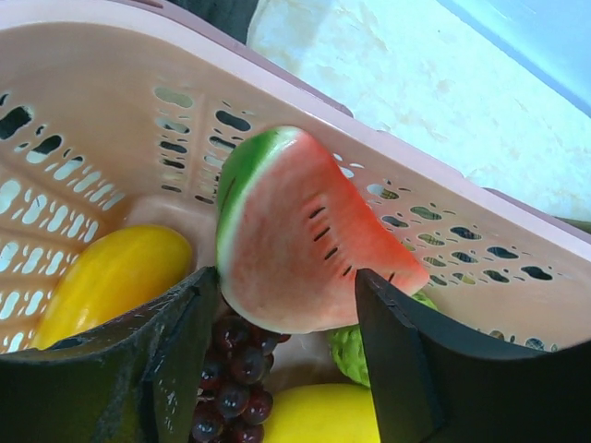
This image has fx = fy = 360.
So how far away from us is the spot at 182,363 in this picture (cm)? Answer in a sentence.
From where the picture was taken, the spot at 182,363 is about 10.3cm away.
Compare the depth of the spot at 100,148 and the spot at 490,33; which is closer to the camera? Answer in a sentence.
For the spot at 100,148 versus the spot at 490,33, closer to the camera is the spot at 100,148.
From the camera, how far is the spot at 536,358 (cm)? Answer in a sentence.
Looking through the camera, the spot at 536,358 is about 4.2cm away.
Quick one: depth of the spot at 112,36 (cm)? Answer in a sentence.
The distance between the camera and the spot at 112,36 comes out to 10.1cm.
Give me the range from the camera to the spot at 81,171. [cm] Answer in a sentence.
The distance between the lens and the spot at 81,171 is 16.7cm.
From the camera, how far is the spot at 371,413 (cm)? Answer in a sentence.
The camera is separated from the spot at 371,413 by 22.0cm.
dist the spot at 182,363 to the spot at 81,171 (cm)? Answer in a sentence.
The straight-line distance between the spot at 182,363 and the spot at 81,171 is 11.3cm.
